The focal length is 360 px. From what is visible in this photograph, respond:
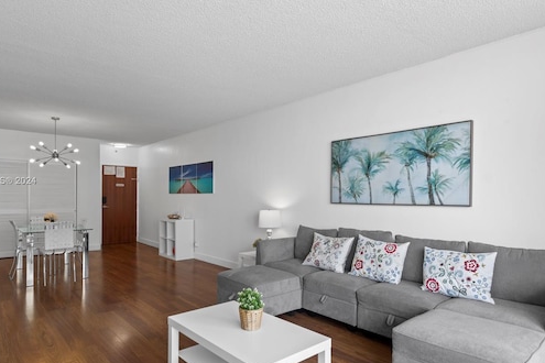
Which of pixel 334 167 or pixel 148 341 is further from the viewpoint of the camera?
pixel 334 167

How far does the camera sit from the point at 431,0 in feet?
7.84

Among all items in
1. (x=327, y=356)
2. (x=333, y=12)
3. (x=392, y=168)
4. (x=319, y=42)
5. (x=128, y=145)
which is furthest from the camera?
(x=128, y=145)

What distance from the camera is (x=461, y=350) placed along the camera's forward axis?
2.02 m

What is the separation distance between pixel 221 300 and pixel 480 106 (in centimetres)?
295

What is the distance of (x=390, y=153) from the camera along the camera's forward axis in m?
3.74

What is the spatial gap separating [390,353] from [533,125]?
2070 mm

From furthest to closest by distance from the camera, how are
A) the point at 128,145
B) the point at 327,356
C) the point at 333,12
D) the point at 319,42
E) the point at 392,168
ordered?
1. the point at 128,145
2. the point at 392,168
3. the point at 319,42
4. the point at 333,12
5. the point at 327,356

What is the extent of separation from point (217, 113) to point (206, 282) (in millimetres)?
2452

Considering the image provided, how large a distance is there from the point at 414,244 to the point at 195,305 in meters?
2.31

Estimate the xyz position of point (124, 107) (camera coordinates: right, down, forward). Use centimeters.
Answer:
(-205, -103, 482)

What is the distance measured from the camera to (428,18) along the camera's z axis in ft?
8.63

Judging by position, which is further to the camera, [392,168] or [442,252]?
[392,168]

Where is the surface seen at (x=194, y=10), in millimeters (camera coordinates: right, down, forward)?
(-530, -1154, 2385)

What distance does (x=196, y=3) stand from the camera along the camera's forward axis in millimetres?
2307

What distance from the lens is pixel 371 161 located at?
3.89 m

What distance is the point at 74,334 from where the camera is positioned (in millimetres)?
2972

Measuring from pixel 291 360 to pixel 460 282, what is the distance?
1.67 metres

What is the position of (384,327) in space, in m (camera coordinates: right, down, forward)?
(0.88, 1.15, 2.90)

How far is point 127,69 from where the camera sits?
135 inches

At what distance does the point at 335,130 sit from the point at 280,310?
6.96 feet

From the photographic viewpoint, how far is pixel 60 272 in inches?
210

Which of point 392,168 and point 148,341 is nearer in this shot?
point 148,341
